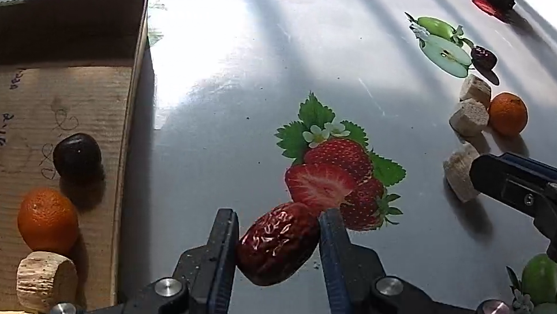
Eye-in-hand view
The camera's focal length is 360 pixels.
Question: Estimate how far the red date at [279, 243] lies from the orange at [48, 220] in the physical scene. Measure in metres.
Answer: 0.10 m

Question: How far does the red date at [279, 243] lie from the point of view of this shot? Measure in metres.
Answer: 0.11 m

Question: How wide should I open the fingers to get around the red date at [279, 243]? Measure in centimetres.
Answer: 2 cm

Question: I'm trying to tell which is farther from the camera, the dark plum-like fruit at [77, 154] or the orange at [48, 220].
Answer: the dark plum-like fruit

